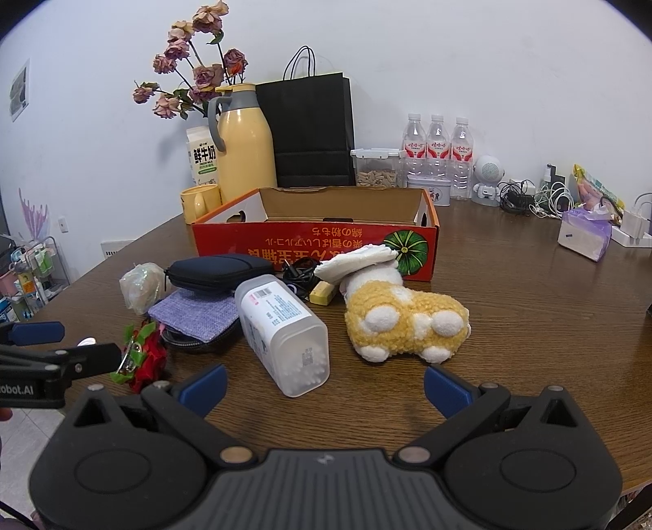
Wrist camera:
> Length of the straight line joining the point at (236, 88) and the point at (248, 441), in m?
~0.672 m
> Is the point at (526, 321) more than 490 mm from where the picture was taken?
No
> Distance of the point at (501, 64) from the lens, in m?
~0.532 m
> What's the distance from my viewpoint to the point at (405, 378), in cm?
~23.0 cm
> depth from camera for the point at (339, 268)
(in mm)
~277 mm
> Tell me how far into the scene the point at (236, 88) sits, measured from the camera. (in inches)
~21.1 in
